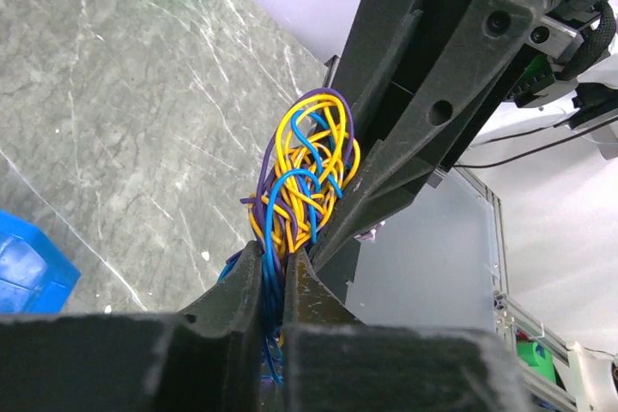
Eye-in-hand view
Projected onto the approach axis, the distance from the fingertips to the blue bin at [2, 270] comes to 5.7 cm.
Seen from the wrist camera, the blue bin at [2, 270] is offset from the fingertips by 21.9 cm left.
